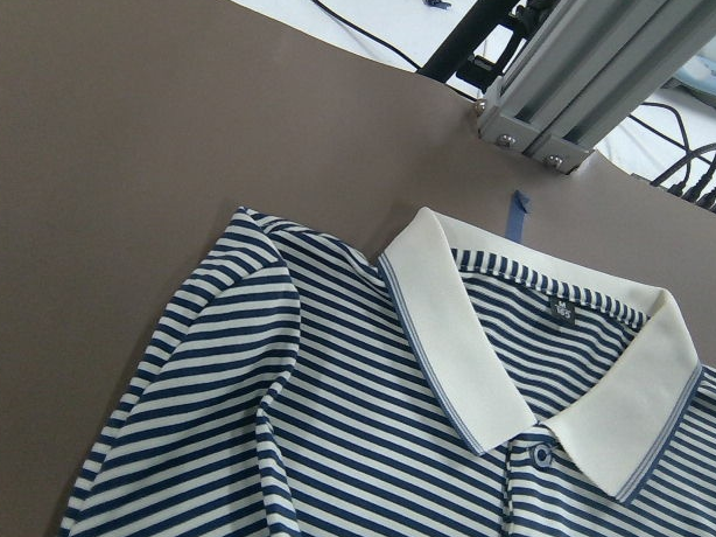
From where the picture was taken, pixel <254, 429> is about 8.3 in away.
Measured point to point, pixel <556, 232> and pixel <225, 356> are 8.0 in apart.
Pixel <225, 356> sits 8.6 in from the camera.
The camera is separated from pixel <25, 113> by 9.6 in.
The straight-line distance between pixel <254, 429> and pixel <518, 16> is 13.4 in.
